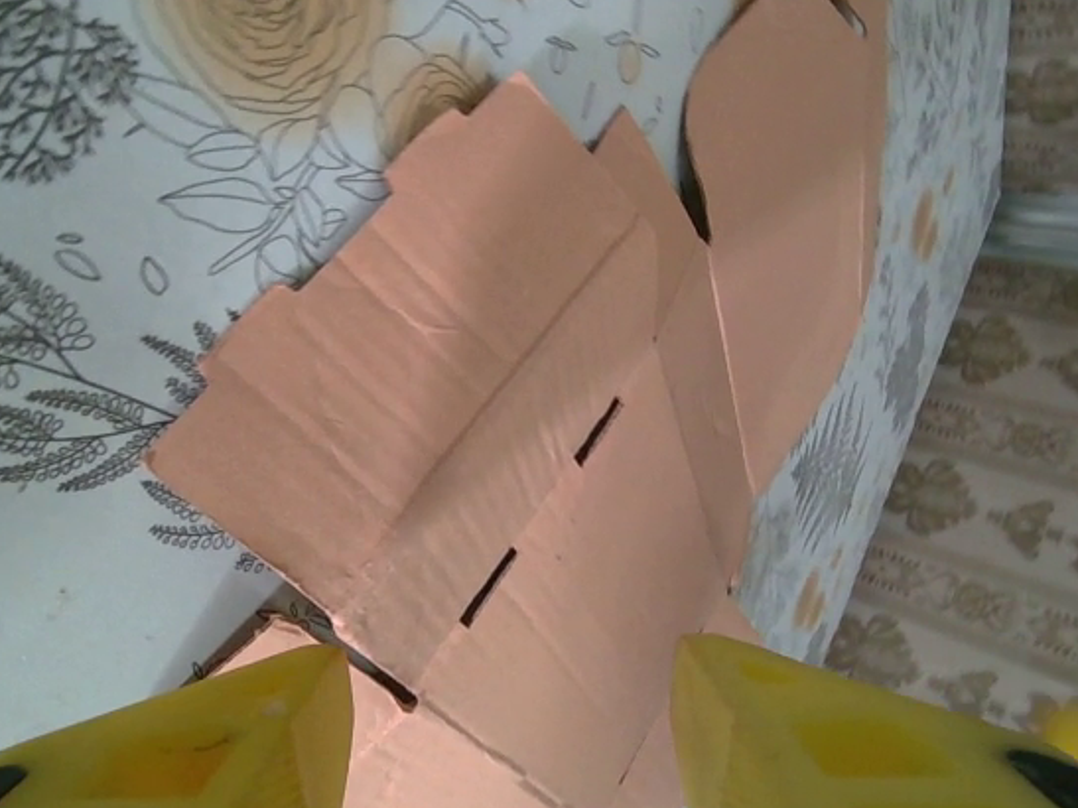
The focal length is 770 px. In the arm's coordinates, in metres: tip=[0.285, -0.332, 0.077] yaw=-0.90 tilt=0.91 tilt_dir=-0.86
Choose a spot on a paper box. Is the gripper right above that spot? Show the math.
Paper box: pixel (501, 436)
Going straight down, the gripper lands at: (271, 544)
Error right in the picture ≈ 0.048 m
Error up in the picture ≈ 0.003 m
Picture right, in the arm's axes = (cos(yaw), sin(yaw)) = (cos(-0.90), sin(-0.90)) = (0.622, -0.783)
Picture up, in the arm's axes = (-sin(yaw), cos(yaw)) = (0.783, 0.622)
Move = error right × picture right + error up × picture up = 0.048 × (0.622, -0.783) + 0.003 × (0.783, 0.622) = (0.032, -0.036) m
New position = tip + move = (0.285, -0.332) + (0.032, -0.036) = (0.317, -0.368) m
Distance to move = √(0.032² + (-0.036)²) = 0.048 m
Lined up (within 0.02 m)? 0.048 ≥ 0.02, so no
